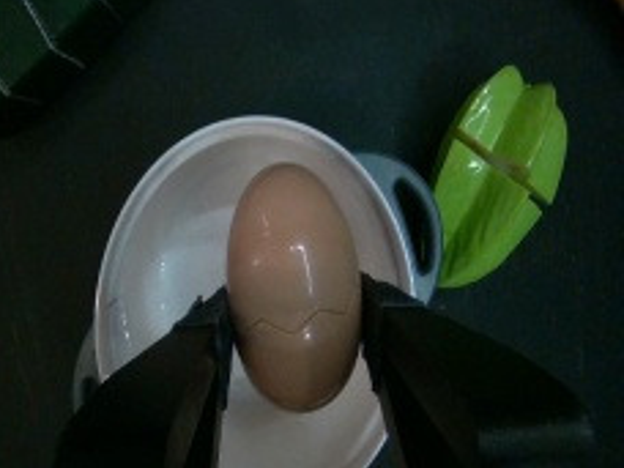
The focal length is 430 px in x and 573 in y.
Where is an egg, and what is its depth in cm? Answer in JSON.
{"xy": [294, 283], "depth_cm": 10.9}
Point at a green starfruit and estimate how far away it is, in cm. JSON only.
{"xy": [502, 160], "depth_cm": 17.7}
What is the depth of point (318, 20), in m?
0.20
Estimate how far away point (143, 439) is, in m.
0.07
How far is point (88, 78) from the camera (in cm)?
19.3
